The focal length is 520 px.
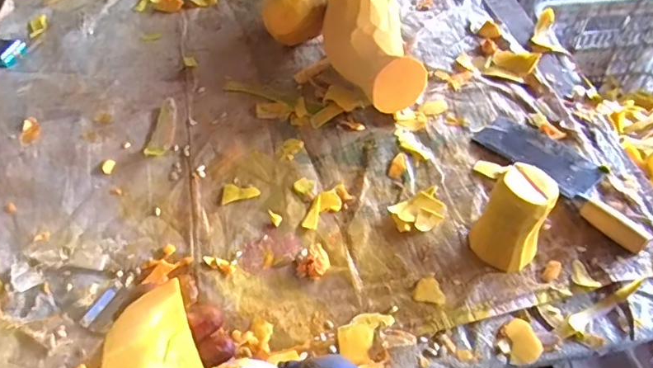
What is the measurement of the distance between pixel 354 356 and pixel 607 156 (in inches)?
18.41

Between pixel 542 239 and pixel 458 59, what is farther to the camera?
pixel 458 59

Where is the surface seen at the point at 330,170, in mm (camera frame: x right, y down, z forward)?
(6, -19, 725)

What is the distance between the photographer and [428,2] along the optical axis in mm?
975

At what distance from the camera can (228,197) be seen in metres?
0.69

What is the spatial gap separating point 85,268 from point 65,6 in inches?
24.03

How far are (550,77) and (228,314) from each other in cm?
63.5

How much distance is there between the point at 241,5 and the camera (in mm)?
1002

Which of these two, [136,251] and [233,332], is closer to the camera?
[233,332]

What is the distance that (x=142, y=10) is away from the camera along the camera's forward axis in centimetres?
99.9

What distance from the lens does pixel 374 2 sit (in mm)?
797

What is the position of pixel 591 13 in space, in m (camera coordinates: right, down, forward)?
(0.532, -0.342, 1.014)

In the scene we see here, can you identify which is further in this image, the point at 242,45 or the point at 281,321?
the point at 242,45

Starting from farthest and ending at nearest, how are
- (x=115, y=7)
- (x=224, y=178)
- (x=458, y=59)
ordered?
(x=115, y=7), (x=458, y=59), (x=224, y=178)

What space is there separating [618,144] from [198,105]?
2.123 feet

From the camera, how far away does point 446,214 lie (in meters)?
0.67

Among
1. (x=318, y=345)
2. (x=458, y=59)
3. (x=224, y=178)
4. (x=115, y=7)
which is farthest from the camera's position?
(x=115, y=7)

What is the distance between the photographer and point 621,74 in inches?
46.85

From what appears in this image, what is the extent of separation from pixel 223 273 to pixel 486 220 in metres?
0.32

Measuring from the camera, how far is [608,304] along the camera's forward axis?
56.9cm

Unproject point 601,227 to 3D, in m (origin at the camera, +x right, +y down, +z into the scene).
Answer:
(0.347, 0.055, 0.631)

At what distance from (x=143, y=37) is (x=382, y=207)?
0.56 metres

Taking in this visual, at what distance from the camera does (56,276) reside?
632mm
